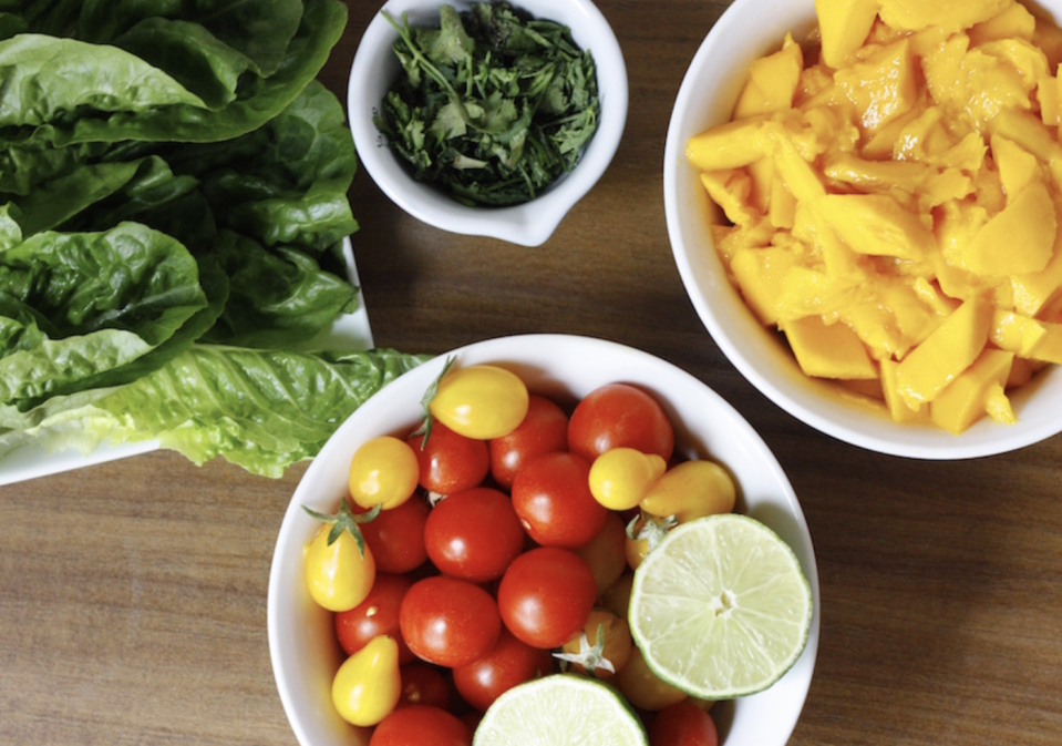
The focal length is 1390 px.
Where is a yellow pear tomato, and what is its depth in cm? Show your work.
Location: (369, 683)
Edges: (351, 722), (390, 635)
Apparent size = sqrt((390 - 351)^2 + (722 - 635)^2) = 95 px
Real size ≈ 2.6 cm
Distance = focal length * real size / apparent size = 1390 * 2.6 / 95 = 38.0 cm
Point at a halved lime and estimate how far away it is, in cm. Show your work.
Location: (721, 606)
Edges: (690, 693), (752, 520)
Apparent size = sqrt((752 - 690)^2 + (693 - 520)^2) = 184 px
Real size ≈ 4.9 cm
Distance = focal length * real size / apparent size = 1390 * 4.9 / 184 = 37.0 cm
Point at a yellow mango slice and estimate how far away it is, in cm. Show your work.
Location: (876, 225)
Edges: (813, 202), (934, 247)
Apparent size = sqrt((934 - 813)^2 + (247 - 202)^2) = 129 px
Real size ≈ 3.3 cm
Distance = focal length * real size / apparent size = 1390 * 3.3 / 129 = 35.6 cm
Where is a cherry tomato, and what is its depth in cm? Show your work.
Location: (619, 422)
Edges: (568, 421), (670, 426)
Apparent size = sqrt((670 - 568)^2 + (426 - 421)^2) = 102 px
Real size ≈ 2.9 cm
Distance = focal length * real size / apparent size = 1390 * 2.9 / 102 = 39.5 cm
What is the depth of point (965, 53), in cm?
36.0
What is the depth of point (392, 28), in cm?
39.9
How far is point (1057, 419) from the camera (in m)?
0.361
